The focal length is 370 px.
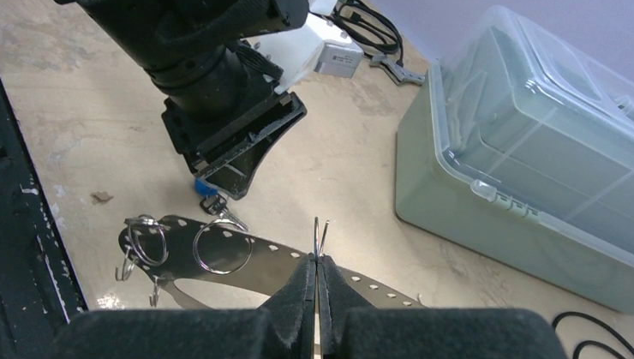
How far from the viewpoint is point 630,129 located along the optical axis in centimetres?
32.4

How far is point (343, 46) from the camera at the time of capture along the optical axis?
0.276m

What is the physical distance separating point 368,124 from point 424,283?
246 mm

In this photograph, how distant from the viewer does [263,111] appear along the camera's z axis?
26.7 cm

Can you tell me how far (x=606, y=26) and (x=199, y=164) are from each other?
65.8 centimetres

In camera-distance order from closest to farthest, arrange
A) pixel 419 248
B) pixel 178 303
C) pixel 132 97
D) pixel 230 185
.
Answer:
1. pixel 178 303
2. pixel 230 185
3. pixel 132 97
4. pixel 419 248

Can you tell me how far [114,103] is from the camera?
0.389 metres

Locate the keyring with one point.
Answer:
[320, 230]

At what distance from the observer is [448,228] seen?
1.433 feet

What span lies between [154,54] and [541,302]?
510mm

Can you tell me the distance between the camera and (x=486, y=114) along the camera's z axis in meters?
0.346

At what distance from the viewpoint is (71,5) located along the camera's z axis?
453 mm

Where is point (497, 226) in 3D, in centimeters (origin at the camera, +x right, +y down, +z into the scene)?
(20.2, 5.3, 41.2)

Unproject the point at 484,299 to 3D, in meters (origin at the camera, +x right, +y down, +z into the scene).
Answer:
(0.197, 0.141, 0.431)

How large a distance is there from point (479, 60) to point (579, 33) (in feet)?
1.126

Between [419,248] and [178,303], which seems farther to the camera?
[419,248]

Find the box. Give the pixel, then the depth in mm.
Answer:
(553, 147), 333 mm

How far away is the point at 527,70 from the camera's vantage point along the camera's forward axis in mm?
321

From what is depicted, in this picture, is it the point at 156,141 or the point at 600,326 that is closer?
the point at 156,141
